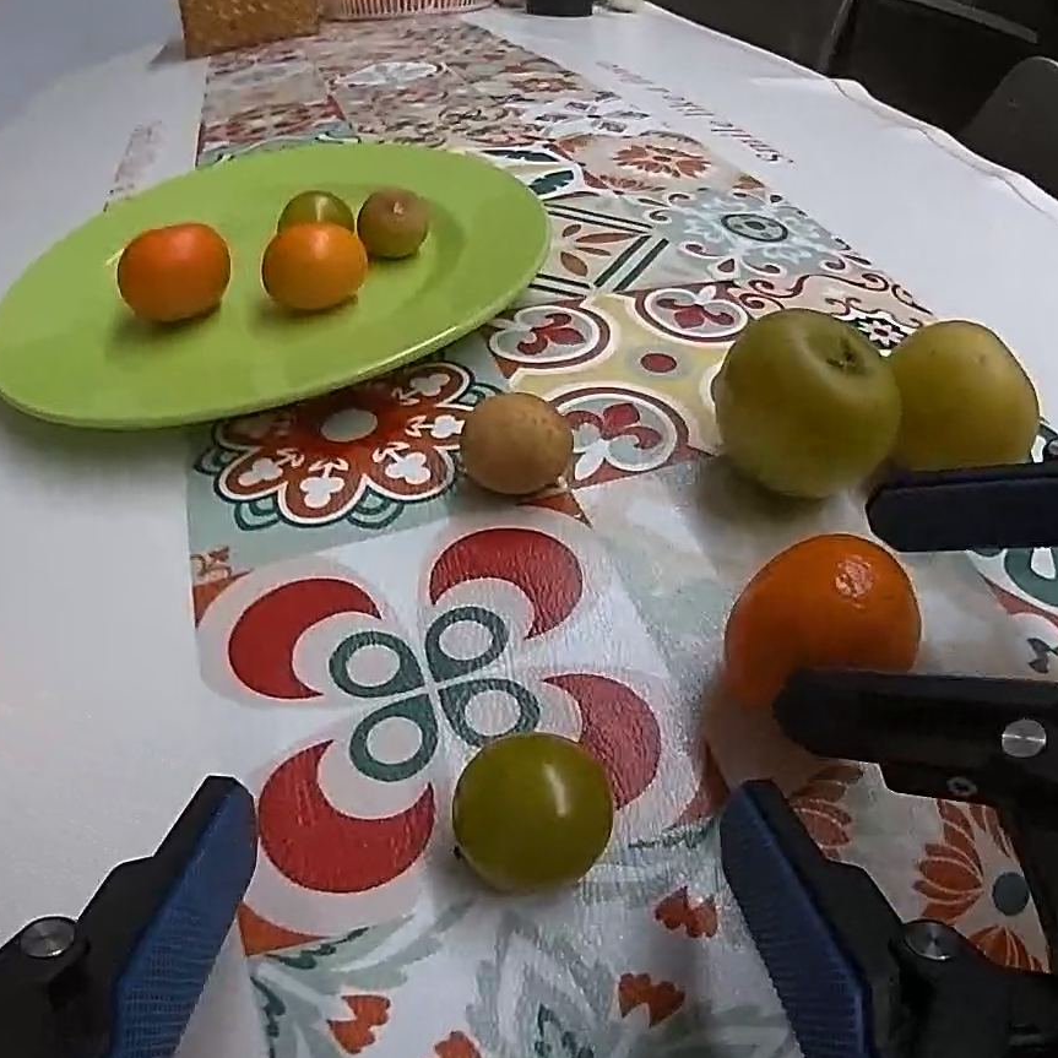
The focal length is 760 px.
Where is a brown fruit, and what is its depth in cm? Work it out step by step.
Location: (517, 443)
Edges: (460, 445), (575, 451)
Span in pixels = sqrt((575 - 460)^2 + (451 - 445)^2) = 115 px
Physical span: about 2.9 cm
Distance from the camera = focal length * physical span / span in pixels = 760 * 2.9 / 115 = 19.2 cm
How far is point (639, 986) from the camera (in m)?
0.119
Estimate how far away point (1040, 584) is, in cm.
17.2
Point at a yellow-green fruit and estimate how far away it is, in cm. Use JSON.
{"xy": [962, 397], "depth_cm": 16.1}
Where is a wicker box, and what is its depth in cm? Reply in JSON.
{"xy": [248, 7], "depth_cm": 62.4}
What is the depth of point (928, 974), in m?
0.063
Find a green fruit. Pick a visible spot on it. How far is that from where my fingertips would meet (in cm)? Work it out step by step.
Where the fingertips would meet: at (485, 788), depth: about 13.1 cm
Green fruit: at (533, 810), depth: about 11.7 cm
Ahead = object depth - fingertip depth = 11.7 - 13.1 = -1.4 cm
Right of the fingertips: about 0.8 cm
Down from the fingertips: about 0.0 cm
Distance = sqrt(ahead^2 + right^2 + down^2) = sqrt((-1.4)^2 + 0.8^2 + 0.0^2) = 1.6 cm
